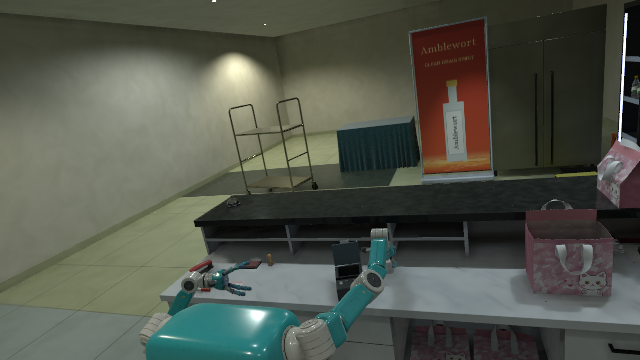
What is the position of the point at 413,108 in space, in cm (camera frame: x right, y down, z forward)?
(256.9, -196.4, 1021.2)

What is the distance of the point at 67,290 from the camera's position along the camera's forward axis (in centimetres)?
389.7

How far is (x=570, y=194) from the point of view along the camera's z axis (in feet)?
5.304

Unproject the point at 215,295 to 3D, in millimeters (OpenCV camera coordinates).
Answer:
(-495, 547, 1760)

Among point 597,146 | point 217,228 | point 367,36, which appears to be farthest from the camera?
point 367,36

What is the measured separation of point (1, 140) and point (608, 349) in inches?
218.88

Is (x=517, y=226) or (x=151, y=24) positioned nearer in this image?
(x=517, y=226)

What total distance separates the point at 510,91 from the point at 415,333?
3.935 metres

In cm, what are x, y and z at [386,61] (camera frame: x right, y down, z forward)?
(180.0, -320.7, 1006.0)

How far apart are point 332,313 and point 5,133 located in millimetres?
4919

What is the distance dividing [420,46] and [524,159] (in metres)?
2.002

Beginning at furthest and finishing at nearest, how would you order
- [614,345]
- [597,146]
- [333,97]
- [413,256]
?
1. [333,97]
2. [597,146]
3. [413,256]
4. [614,345]

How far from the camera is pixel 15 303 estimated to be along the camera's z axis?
380.6 cm

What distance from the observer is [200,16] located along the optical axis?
634.5 cm

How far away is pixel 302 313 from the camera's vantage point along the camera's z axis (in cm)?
163.5

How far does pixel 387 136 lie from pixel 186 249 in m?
3.597

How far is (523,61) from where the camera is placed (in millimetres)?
4521

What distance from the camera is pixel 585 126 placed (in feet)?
14.837

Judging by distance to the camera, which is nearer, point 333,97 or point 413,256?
point 413,256

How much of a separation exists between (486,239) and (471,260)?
225 mm

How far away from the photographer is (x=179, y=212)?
592.9 centimetres

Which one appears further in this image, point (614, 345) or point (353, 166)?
point (353, 166)

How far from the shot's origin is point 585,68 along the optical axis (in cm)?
434.5
